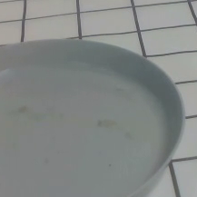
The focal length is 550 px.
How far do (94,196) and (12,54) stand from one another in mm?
156

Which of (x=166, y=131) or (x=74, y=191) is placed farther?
(x=166, y=131)

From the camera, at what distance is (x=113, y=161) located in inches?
13.12

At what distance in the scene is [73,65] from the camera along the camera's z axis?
16.41 inches

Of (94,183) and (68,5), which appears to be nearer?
(94,183)

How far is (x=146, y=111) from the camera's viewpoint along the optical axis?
36.8cm

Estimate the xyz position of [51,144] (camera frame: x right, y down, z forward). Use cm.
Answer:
(-3.0, 3.0, 35.1)

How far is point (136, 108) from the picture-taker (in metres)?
0.37

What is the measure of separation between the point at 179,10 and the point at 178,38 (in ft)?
0.15

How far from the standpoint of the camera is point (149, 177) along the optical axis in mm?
318

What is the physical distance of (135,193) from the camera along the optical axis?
29.1cm

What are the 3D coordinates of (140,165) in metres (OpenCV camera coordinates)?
(0.025, 0.040, 0.328)

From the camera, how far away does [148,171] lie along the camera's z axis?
322 mm

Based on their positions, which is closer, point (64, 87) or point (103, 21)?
point (64, 87)

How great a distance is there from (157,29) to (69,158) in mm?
164

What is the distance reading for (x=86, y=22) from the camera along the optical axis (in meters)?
0.48

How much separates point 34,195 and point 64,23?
0.20m
